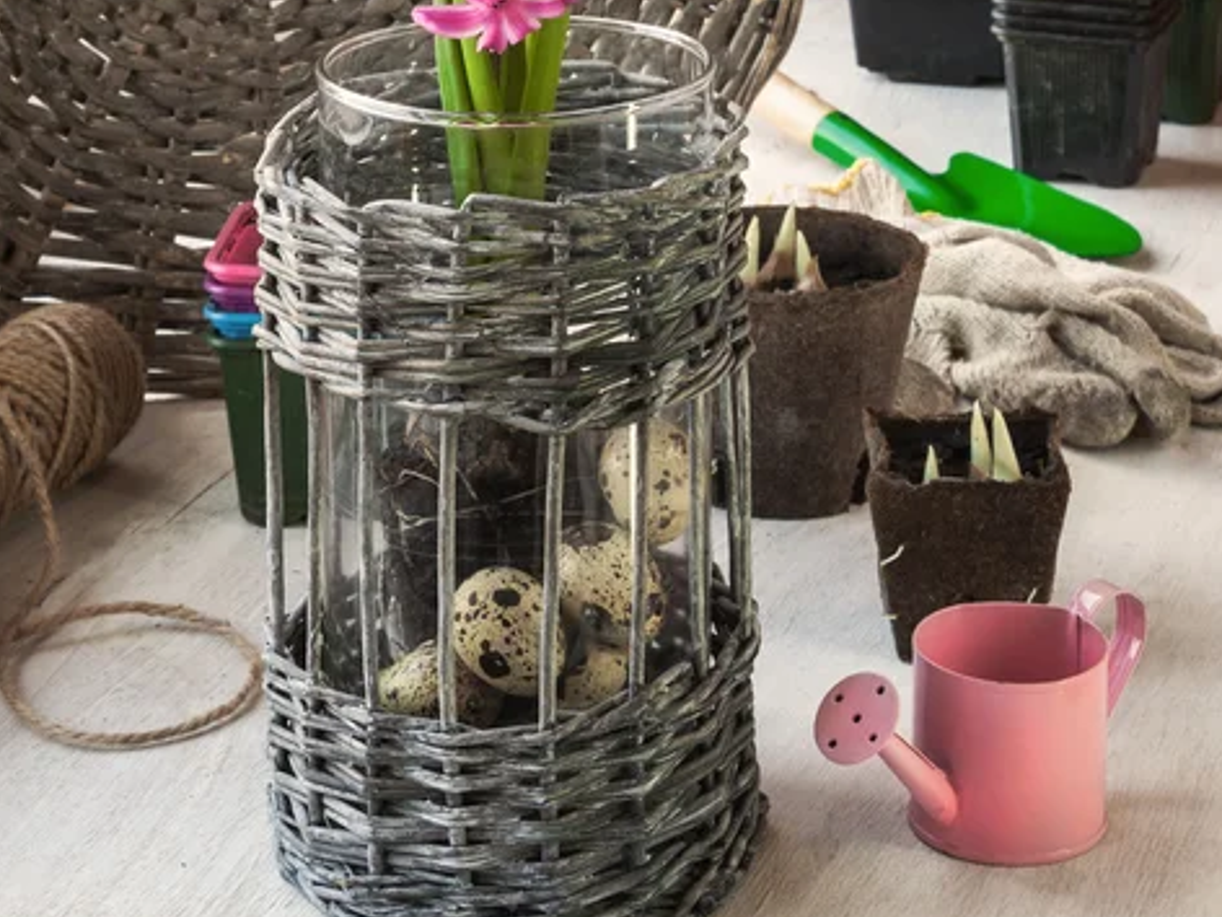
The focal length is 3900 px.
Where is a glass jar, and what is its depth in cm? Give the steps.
Location: (508, 379)
Endpoints: (503, 726), (576, 22)
Size in pixels = √((576 − 503)² + (726 − 22)²) = 708 px
Real size ≈ 17.8 cm
Distance = focal length × real size ÷ size in pixels = 3900 × 17.8 ÷ 708 = 98.1 cm
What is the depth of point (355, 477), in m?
0.994
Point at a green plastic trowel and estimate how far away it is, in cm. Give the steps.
Location: (956, 180)
Endpoints: (757, 102), (1137, 249)
Size in pixels = √((1137 − 757)² + (249 − 102)²) = 407 px
Real size ≈ 14.8 cm
Distance = focal length × real size ÷ size in pixels = 3900 × 14.8 ÷ 407 = 141.8 cm
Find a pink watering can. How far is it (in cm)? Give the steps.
Location: (1000, 724)
Endpoints: (902, 781), (1145, 638)
Size in pixels = √((1145 − 902)² + (781 − 638)²) = 282 px
Real size ≈ 7.4 cm
Distance = focal length × real size ÷ size in pixels = 3900 × 7.4 ÷ 282 = 102.3 cm
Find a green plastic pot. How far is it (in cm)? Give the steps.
Location: (252, 428)
Endpoints: (242, 340), (288, 527)
Size in pixels = √((288 − 242)² + (527 − 340)²) = 193 px
Real size ≈ 5.8 cm
Distance = focal length × real size ÷ size in pixels = 3900 × 5.8 ÷ 193 = 117.2 cm
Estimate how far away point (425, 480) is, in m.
0.989
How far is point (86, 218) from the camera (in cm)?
127.1
